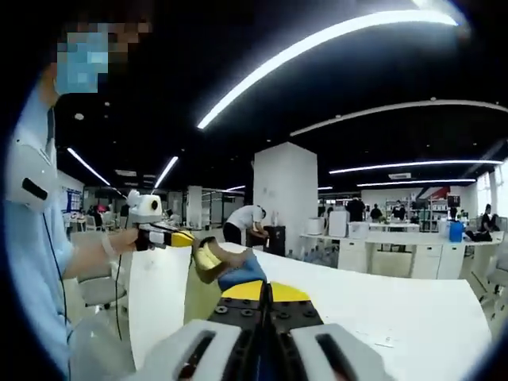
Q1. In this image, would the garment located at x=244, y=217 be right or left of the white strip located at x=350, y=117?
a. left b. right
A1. a.

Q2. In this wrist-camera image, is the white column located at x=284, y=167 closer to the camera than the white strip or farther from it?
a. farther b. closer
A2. a.

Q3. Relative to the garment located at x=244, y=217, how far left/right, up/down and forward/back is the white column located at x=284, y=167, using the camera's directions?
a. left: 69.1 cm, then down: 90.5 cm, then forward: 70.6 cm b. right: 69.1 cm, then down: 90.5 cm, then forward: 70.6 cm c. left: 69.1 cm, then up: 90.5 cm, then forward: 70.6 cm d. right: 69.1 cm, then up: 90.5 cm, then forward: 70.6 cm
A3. d.

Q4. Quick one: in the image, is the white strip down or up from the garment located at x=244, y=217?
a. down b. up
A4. b.

